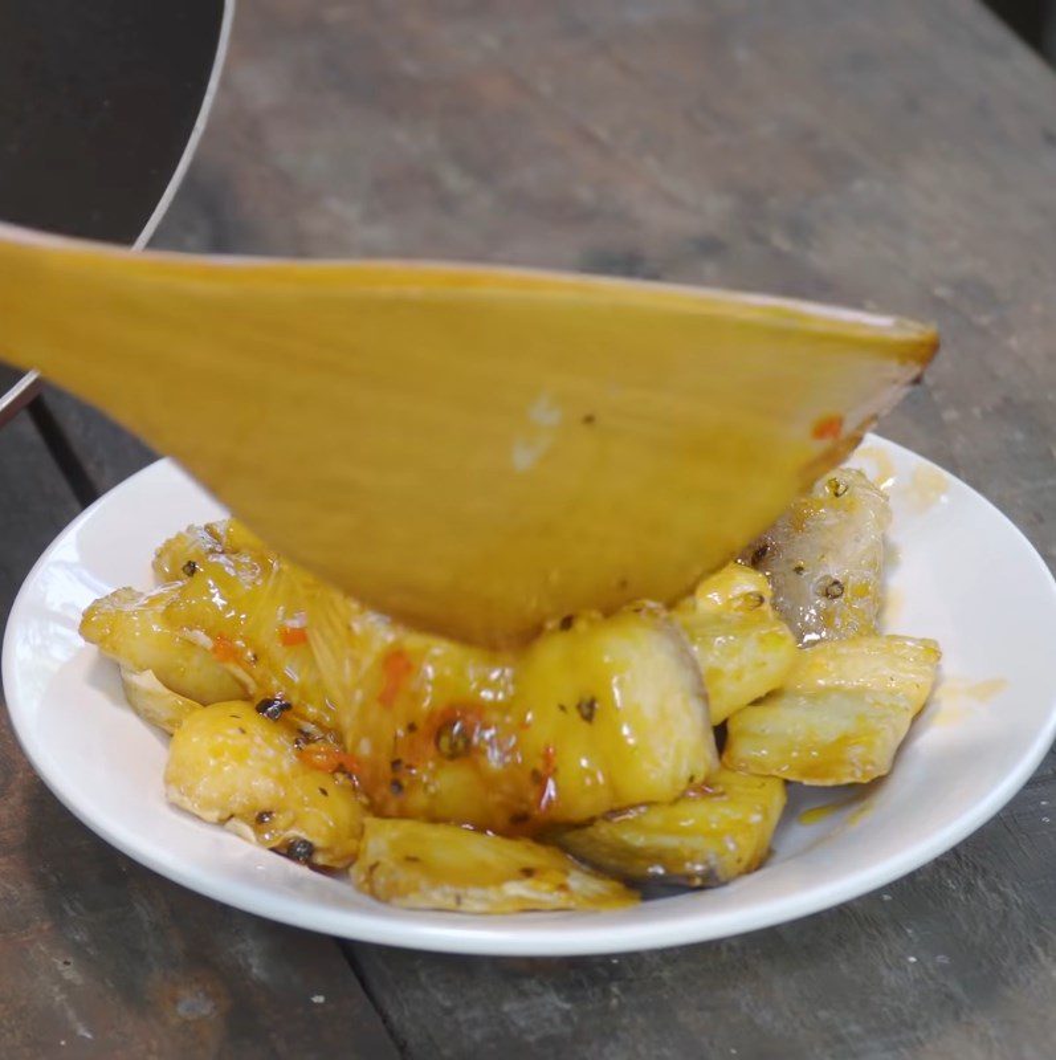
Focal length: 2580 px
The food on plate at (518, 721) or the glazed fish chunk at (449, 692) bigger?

The food on plate

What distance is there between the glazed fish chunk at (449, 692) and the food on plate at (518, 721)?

0.015 m

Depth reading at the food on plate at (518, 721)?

0.497 m

